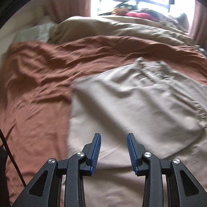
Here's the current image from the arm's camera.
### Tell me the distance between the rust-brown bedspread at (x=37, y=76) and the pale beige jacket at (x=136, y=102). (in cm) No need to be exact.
47 centimetres

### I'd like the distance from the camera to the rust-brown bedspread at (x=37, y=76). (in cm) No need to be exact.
40 centimetres

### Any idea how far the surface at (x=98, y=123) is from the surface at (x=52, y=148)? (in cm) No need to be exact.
14 centimetres

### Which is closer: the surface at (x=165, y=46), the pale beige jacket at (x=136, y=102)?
The pale beige jacket at (x=136, y=102)

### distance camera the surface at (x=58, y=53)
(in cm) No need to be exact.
47 centimetres

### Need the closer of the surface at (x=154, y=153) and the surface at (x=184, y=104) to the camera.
The surface at (x=154, y=153)

